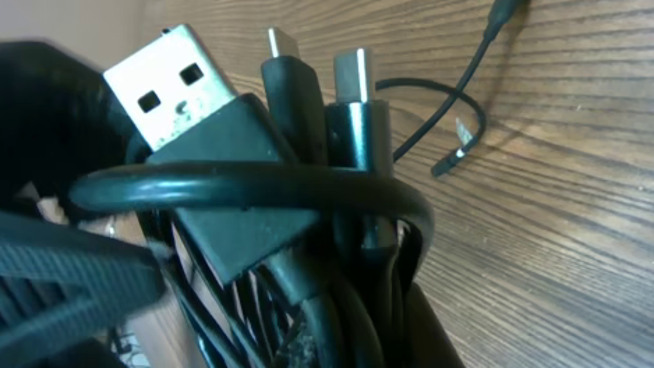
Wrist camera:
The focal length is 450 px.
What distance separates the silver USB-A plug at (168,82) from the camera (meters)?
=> About 0.09 meters
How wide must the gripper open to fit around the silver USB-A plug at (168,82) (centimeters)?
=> About 2 centimeters
